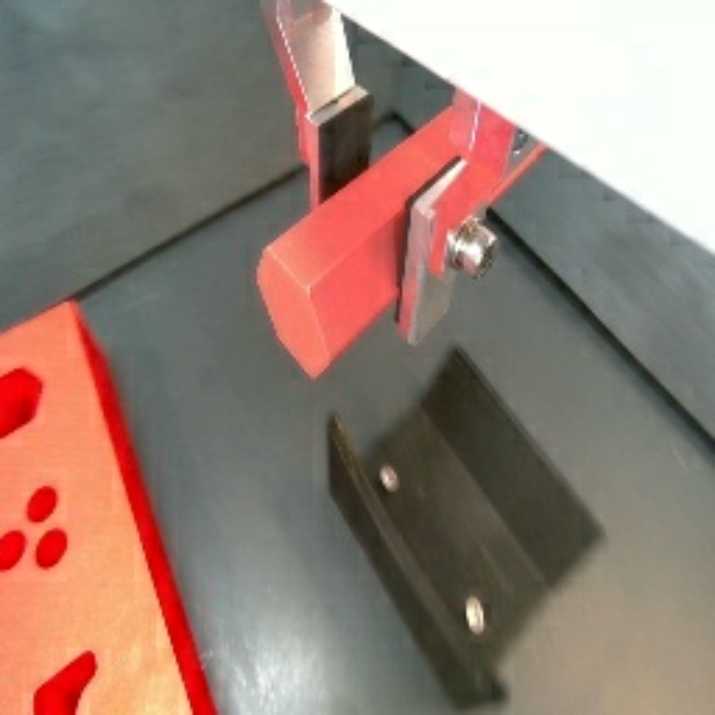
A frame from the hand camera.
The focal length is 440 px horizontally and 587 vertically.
Along the viewing direction, how far away is the point at 255,389, in cm?
Answer:
Approximately 31.3 cm
From the camera's viewpoint, is the point at 71,668 closer in than the point at 93,101?
Answer:
Yes
How far does the point at 325,518 lie from the point of view of this shot, in cm?
Answer:
Approximately 27.6 cm
the depth at the point at 442,462, in cm?
Answer:
Approximately 28.6 cm
Camera-to-point at 668,420 range, in cm?
Answer:
Approximately 31.0 cm
